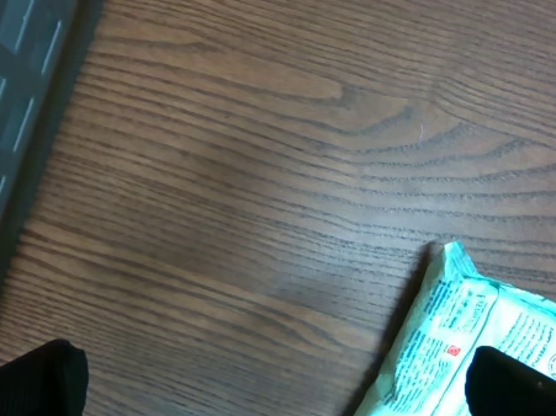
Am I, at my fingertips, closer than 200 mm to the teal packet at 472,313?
Yep
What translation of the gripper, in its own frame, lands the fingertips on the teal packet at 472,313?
Right: 92 mm / down: 45 mm / forward: 74 mm
